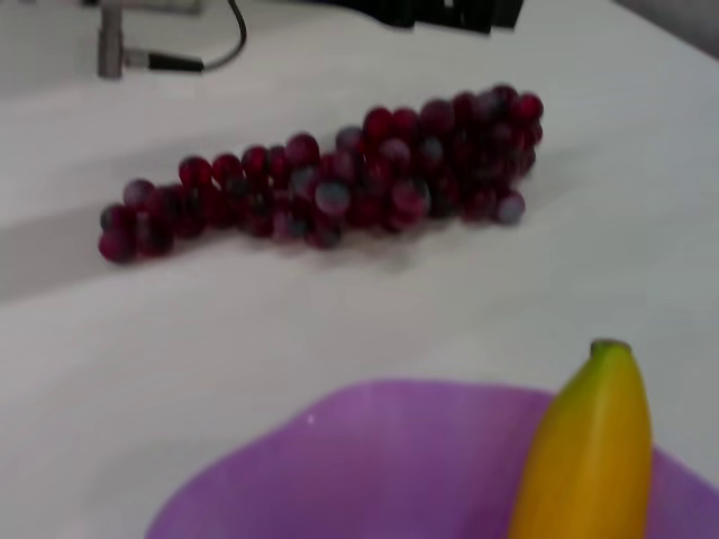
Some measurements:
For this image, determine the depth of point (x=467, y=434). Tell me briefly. About 27.5 cm.
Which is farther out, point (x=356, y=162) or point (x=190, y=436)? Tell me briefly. Point (x=356, y=162), I'd say.
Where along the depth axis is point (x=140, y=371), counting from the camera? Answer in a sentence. It's roughly 31.8 cm from the lens.
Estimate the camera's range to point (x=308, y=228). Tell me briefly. Maybe 37.1 cm.
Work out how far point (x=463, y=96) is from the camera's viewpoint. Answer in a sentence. Point (x=463, y=96) sits about 38.6 cm away.
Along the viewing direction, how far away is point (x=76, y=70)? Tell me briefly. Estimated at 49.8 cm.
